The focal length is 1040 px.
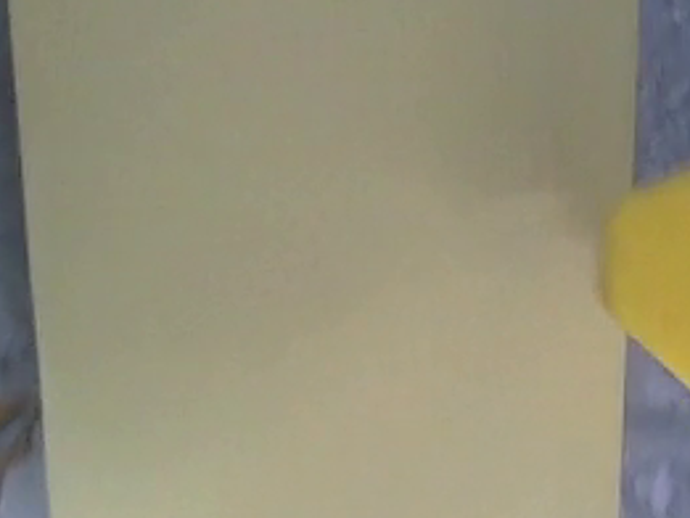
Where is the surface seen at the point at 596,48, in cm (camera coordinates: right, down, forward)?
(4.0, -3.4, 16.6)

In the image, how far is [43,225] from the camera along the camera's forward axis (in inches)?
4.93

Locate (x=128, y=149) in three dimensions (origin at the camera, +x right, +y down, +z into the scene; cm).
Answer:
(-2.5, -1.2, 13.0)

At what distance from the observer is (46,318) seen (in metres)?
0.13

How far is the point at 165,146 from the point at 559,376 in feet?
0.24

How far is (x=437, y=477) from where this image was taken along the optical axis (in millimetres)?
156

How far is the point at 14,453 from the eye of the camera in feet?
0.41

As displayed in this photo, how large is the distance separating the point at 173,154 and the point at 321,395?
0.04 metres

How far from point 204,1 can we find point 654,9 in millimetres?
79

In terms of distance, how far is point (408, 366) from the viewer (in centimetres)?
15.2

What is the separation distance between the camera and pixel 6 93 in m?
0.12

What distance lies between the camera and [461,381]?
0.16 m

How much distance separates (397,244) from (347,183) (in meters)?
0.01

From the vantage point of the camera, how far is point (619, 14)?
0.553 ft

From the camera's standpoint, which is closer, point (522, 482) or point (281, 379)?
point (281, 379)

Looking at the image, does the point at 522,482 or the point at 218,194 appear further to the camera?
the point at 522,482

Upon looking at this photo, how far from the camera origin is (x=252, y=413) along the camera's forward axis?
140mm

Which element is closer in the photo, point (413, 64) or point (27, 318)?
point (27, 318)

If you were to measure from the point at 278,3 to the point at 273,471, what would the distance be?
6.1 centimetres

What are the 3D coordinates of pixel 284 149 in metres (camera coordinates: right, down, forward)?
(-0.007, -0.014, 0.140)

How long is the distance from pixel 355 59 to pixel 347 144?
0.037 ft
